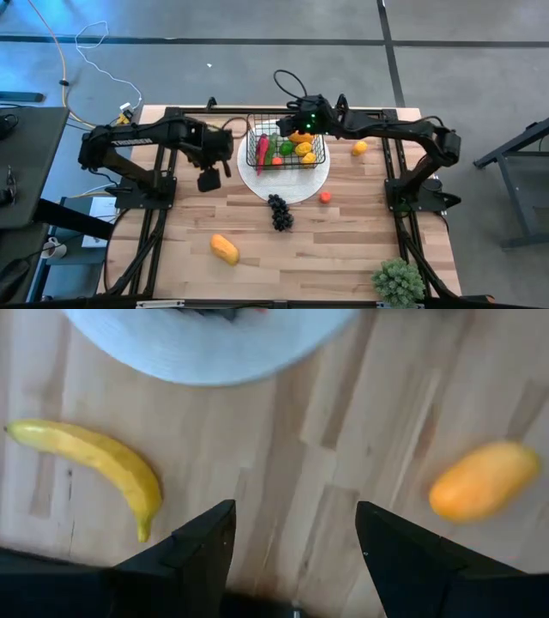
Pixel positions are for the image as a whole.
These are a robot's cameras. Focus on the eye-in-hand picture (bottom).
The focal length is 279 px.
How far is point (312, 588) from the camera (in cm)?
36.6
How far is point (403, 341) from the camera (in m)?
0.297
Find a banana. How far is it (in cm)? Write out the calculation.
Pixel: (95, 458)
Opposite edges: (43, 420), (156, 512)
Apparent size = sqrt((156 - 43)^2 + (512 - 420)^2) = 146 px
Actual size ≈ 15.3 cm
Distance = focal length * actual size / apparent size = 279 * 15.3 / 146 = 29.2 cm
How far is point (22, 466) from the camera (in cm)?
32.4
